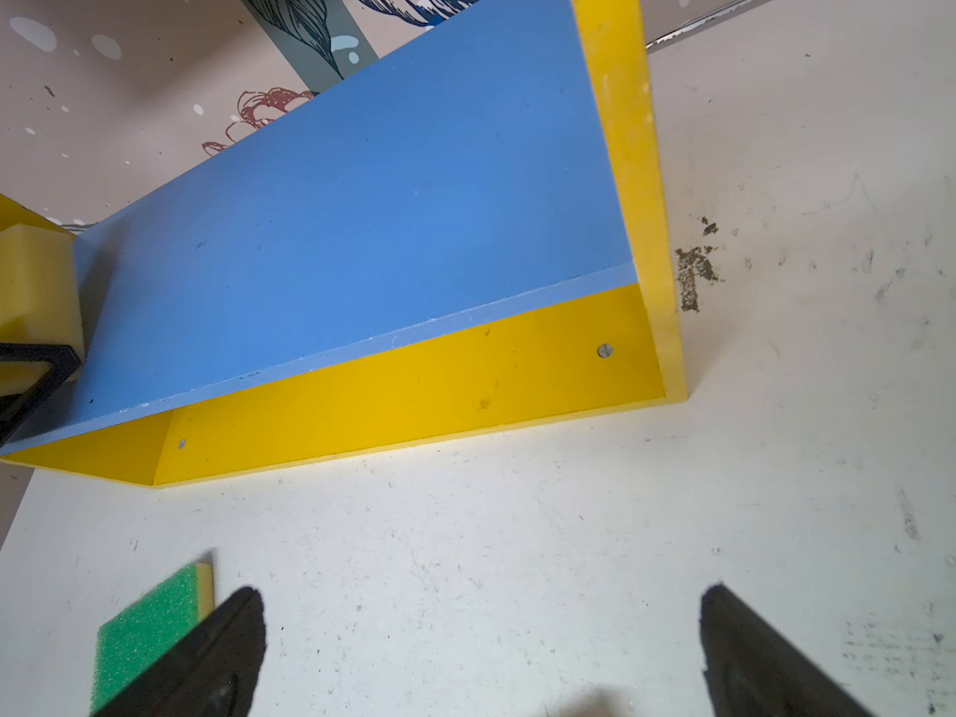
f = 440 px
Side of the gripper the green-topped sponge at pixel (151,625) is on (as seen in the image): left
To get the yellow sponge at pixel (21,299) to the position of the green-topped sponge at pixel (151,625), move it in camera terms 35 millimetres to the right, 239 millimetres down and 68 millimetres forward.
